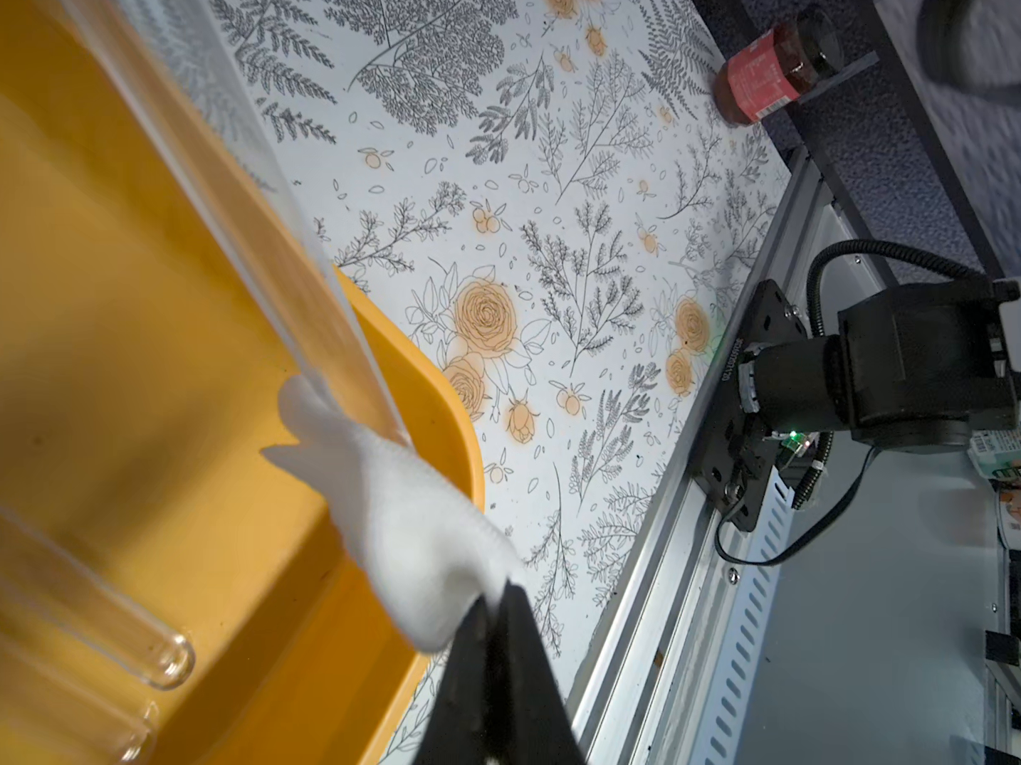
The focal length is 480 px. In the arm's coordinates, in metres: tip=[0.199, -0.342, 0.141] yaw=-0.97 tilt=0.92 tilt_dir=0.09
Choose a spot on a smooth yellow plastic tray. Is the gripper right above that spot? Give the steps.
Smooth yellow plastic tray: at (23, 304)
Spot straight below the gripper: (328, 551)
Gap right in the picture ≈ -0.106 m
Gap up in the picture ≈ 0.076 m
Picture right, in the arm's axes = (cos(yaw), sin(yaw)) = (cos(-0.97), sin(-0.97)) = (0.565, -0.825)
Picture up, in the arm's axes = (-sin(yaw), cos(yaw)) = (0.825, 0.565)
Move = gap right × picture right + gap up × picture up = -0.106 × (0.565, -0.825) + 0.076 × (0.825, 0.565) = (0.003, 0.130) m
Goal = tip + move = (0.199, -0.342) + (0.003, 0.130) = (0.202, -0.212) m
Length of the move = √(0.003² + 0.130²) = 0.130 m
Lined up (within 0.02 m)? 0.130 ≥ 0.02, so no
